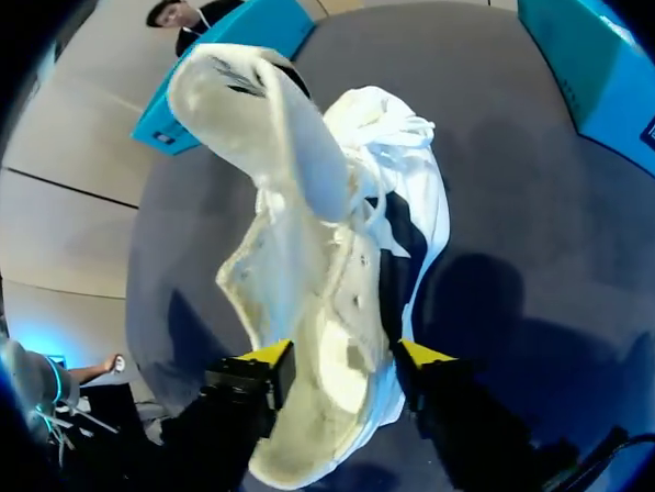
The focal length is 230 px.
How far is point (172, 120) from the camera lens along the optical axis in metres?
0.295

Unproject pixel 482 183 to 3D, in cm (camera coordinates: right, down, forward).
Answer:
(12.4, -5.3, 15.3)

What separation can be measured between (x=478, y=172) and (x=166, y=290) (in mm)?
512

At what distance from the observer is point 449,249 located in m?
0.160

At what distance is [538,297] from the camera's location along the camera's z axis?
117 millimetres

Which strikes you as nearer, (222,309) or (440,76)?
(440,76)

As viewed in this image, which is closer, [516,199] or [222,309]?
[516,199]

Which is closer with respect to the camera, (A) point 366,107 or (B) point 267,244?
(B) point 267,244

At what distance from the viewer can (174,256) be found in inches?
14.19

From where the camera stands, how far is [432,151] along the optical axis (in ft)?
0.582

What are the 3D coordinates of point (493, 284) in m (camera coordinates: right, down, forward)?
(0.123, 0.028, 0.139)

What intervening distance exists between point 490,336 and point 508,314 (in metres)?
0.022

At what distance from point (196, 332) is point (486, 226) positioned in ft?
1.264

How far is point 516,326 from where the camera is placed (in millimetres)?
123

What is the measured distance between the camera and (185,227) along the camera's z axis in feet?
1.155

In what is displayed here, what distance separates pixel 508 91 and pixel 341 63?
222mm

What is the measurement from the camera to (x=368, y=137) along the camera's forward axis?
0.354 ft
